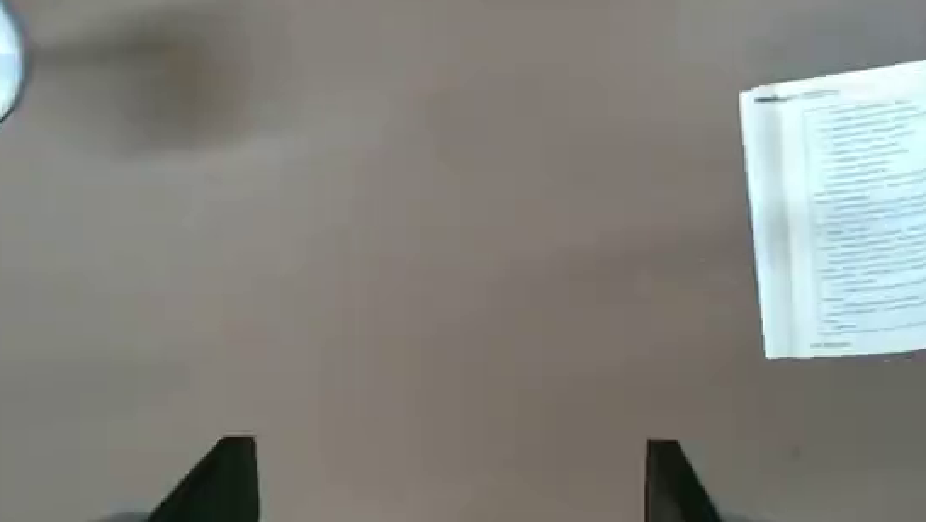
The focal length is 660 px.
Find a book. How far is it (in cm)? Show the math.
Location: (887, 208)
Opposite edges: (883, 66), (913, 348)
Span in pixels = √((913 - 883)² + (348 - 66)²) = 284 px
Real span ≈ 23.7 cm
Depth = focal length · real span / span in pixels = 660 · 23.7 / 284 = 55.1 cm
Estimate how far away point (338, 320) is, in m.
0.581
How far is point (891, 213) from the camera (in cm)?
53.4
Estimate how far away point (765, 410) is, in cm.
59.9
